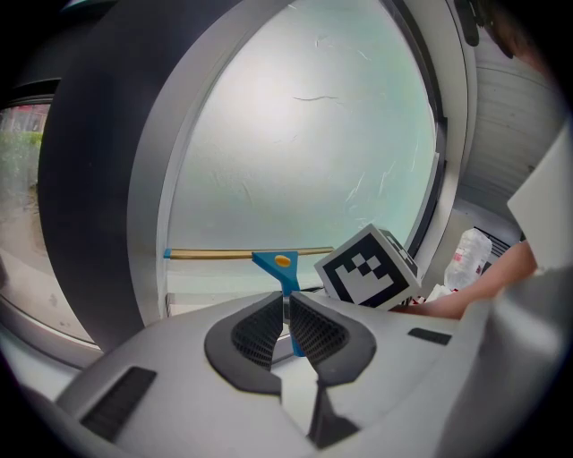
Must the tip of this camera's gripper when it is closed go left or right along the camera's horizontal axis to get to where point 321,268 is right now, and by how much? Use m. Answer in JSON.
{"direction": "right", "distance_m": 0.025}

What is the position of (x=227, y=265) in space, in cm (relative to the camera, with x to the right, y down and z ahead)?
(-9.9, 6.7, 21.9)

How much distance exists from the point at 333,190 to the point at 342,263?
0.673 ft

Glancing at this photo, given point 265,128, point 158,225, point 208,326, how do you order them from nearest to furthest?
point 208,326 → point 158,225 → point 265,128

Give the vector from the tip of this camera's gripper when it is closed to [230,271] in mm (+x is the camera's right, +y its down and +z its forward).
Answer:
(-106, 28, 117)

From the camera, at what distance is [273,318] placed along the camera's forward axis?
8.8 centimetres

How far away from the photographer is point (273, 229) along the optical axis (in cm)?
23.7

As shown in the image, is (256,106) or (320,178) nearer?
(256,106)

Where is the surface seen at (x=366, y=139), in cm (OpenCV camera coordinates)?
(19.9, -21.2, 26.7)

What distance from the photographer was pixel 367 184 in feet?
1.08

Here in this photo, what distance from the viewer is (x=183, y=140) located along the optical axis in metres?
0.12

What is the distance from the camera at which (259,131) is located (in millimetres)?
162

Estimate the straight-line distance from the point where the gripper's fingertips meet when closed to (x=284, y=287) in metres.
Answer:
0.09

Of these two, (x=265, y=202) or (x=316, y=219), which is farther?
(x=316, y=219)

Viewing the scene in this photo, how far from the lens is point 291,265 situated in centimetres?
21.5

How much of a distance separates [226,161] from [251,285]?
23.4 cm

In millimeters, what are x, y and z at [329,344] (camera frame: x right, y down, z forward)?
(26, 68, 61)

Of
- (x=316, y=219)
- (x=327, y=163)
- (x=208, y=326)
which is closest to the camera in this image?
(x=208, y=326)

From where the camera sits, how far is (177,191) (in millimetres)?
142

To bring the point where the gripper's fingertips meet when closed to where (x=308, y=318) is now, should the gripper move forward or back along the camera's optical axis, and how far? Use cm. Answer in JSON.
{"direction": "back", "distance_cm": 3.2}

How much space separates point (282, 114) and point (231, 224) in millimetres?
182

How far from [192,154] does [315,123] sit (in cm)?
19.5

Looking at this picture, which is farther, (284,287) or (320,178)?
(320,178)

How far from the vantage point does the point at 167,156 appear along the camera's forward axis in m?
0.09

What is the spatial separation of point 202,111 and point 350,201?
34.0cm

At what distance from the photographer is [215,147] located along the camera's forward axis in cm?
14.5

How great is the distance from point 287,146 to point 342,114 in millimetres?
148
